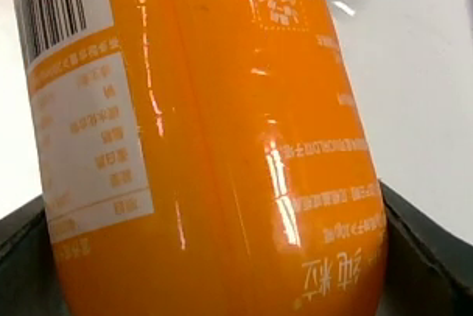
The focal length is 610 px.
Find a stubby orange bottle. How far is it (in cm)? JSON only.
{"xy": [215, 206], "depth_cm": 9.4}
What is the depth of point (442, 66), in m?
0.578
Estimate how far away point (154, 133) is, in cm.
9.6
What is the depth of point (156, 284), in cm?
9.4
